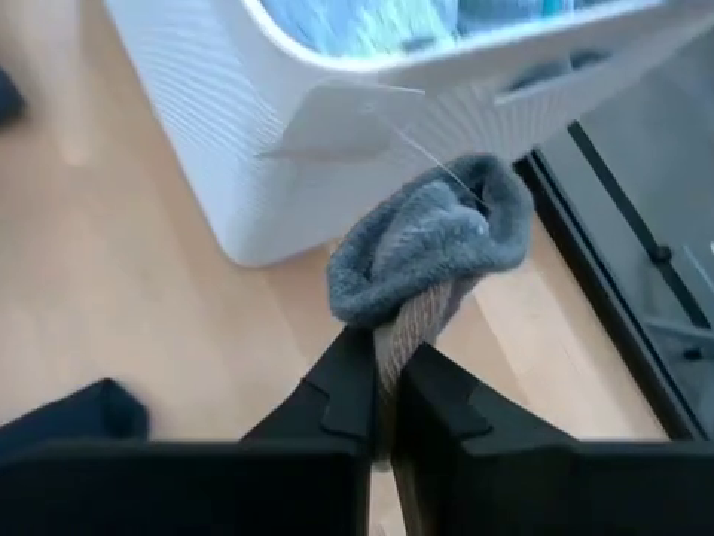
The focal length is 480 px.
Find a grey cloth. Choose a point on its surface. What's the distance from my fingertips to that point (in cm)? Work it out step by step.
Where the fingertips would meet: pixel (374, 348), depth ≈ 10.9 cm
Grey cloth: pixel (444, 233), depth ≈ 9.3 cm
Ahead = object depth − fingertip depth = 9.3 − 10.9 = -1.6 cm
Right of the fingertips ≈ 1.2 cm
Down from the fingertips ≈ -2.5 cm
Total distance = √(ahead² + right² + down²) = √((-1.6)² + 1.2² + (-2.5)²) = 3.2 cm
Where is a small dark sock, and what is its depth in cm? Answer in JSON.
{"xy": [100, 414], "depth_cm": 26.0}
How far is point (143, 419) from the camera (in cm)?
27.2
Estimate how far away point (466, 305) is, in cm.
36.5
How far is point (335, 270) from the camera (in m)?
0.10
